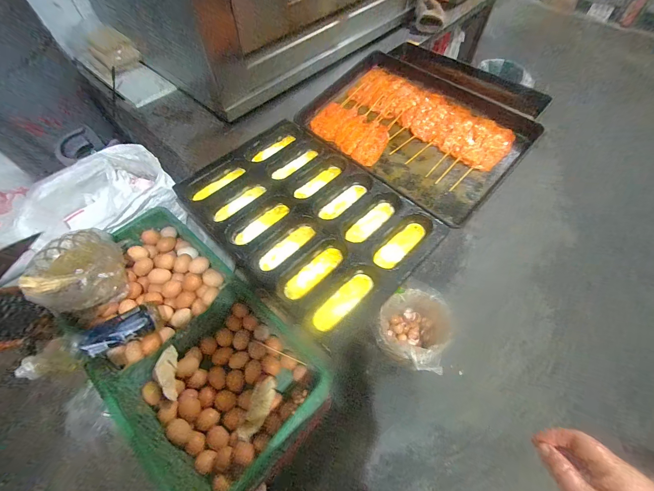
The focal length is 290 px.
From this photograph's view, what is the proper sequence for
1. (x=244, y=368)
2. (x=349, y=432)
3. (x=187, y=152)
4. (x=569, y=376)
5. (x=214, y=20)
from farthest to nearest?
(x=569, y=376)
(x=349, y=432)
(x=187, y=152)
(x=214, y=20)
(x=244, y=368)

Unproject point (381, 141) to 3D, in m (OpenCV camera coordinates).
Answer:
(0.163, -0.312, 0.869)

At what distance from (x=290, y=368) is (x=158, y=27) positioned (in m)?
1.219

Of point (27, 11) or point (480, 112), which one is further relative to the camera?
point (27, 11)

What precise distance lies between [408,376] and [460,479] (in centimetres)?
38.9

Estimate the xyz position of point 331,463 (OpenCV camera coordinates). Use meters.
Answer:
(0.016, 0.807, 1.067)

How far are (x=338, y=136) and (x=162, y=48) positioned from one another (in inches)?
29.95

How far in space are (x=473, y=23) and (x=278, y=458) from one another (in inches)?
100.00

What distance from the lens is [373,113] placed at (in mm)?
923

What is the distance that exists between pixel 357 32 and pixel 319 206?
0.941 metres

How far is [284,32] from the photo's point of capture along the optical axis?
0.999 metres

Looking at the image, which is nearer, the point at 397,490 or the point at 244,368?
the point at 244,368

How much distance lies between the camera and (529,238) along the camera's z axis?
58.92 inches

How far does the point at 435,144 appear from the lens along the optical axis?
0.845 meters

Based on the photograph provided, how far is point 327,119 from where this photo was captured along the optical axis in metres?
0.945

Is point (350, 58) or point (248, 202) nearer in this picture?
point (248, 202)

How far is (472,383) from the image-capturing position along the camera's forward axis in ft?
3.961

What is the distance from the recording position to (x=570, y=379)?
1.223 meters

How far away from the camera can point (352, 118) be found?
0.933 meters

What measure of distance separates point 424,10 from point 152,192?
4.864 ft

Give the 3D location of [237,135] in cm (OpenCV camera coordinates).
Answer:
(-32.0, -39.4, 103.1)

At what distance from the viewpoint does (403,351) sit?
3.391ft

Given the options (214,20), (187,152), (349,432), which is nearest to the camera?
(214,20)
